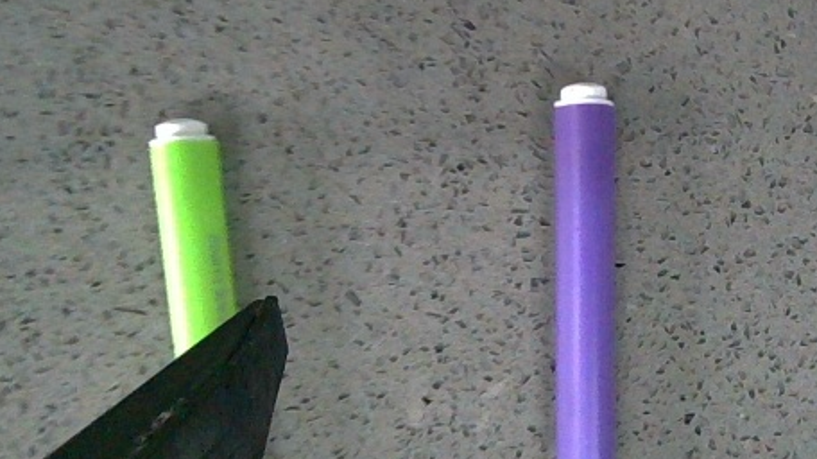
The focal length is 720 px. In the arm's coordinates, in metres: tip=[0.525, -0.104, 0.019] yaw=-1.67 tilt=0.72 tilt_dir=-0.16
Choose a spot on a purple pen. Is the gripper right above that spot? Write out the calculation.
Purple pen: at (588, 311)
Going straight down, the gripper lands at: (511, 324)
Error right in the image ≈ 0.019 m
Error up in the image ≈ 0.004 m
Image right, in the arm's axes = (cos(yaw), sin(yaw)) = (cos(-1.67), sin(-1.67)) = (-0.099, -0.995)
Image up, in the arm's axes = (-sin(yaw), cos(yaw)) = (0.995, -0.099)
Move = error right · image right + error up · image up = 0.019 · (-0.099, -0.995) + 0.004 · (0.995, -0.099) = (0.002, -0.019) m
Goal = tip + move = (0.525, -0.104) + (0.002, -0.019) = (0.527, -0.123) m
Distance to move = √(0.002² + (-0.019)²) = 0.019 m
Lined up (within 0.02 m)? 0.019 < 0.02, so yes
